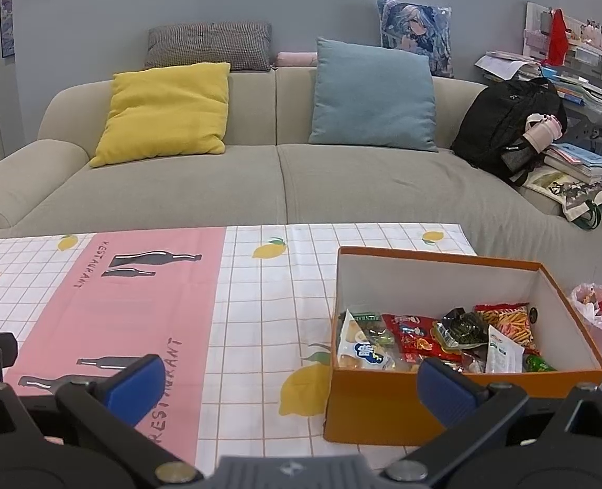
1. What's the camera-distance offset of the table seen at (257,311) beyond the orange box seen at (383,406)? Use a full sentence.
The depth of the table seen at (257,311) minus the depth of the orange box seen at (383,406) comes out to 226 millimeters.
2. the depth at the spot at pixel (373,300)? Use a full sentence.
The range from the camera to the spot at pixel (373,300) is 521 millimeters.
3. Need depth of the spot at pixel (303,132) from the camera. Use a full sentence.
The spot at pixel (303,132) lies at roughly 1391 millimeters from the camera.
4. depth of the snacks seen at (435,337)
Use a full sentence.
From the look of it, the snacks seen at (435,337) are 468 millimeters from the camera.
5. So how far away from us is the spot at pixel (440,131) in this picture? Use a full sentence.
The depth of the spot at pixel (440,131) is 1384 millimeters.
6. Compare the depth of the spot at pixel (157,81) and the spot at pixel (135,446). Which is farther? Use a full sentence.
Of the spot at pixel (157,81) and the spot at pixel (135,446), the one sitting further away is the spot at pixel (157,81).
